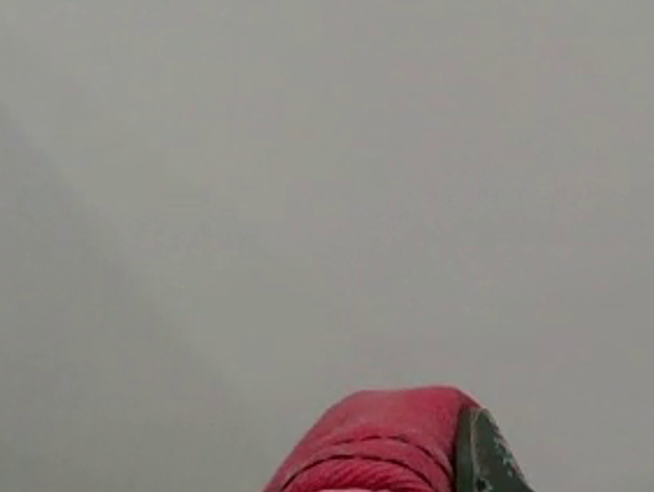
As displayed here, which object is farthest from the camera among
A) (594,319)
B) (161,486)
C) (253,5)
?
(161,486)

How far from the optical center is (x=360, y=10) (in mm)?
713

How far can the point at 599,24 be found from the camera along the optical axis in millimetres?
638

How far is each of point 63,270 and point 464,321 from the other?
0.370 meters

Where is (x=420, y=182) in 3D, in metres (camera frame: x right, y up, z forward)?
(0.073, 0.049, 0.700)

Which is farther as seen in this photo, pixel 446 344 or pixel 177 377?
pixel 177 377

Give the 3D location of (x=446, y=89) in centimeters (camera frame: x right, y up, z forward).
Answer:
(9.1, 11.7, 68.7)

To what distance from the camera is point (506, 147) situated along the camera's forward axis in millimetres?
670

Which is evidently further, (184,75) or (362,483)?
(184,75)

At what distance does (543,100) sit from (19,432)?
0.564 metres

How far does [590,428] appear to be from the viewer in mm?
651

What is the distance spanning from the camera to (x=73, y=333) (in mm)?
843

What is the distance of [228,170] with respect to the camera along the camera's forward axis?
2.520ft

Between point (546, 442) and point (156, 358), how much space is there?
0.344 m

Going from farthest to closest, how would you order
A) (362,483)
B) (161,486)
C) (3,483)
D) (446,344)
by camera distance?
(3,483) > (161,486) > (446,344) > (362,483)

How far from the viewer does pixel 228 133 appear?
0.766 metres

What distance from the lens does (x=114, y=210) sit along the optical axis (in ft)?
2.678

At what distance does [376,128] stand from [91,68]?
26.5 cm

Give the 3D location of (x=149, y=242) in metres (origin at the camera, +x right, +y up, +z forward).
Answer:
(-0.148, 0.002, 0.804)

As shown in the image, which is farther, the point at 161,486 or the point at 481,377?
the point at 161,486

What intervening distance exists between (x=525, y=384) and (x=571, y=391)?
0.036 m

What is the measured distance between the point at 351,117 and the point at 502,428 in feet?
0.878

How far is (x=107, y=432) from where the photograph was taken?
2.739 feet
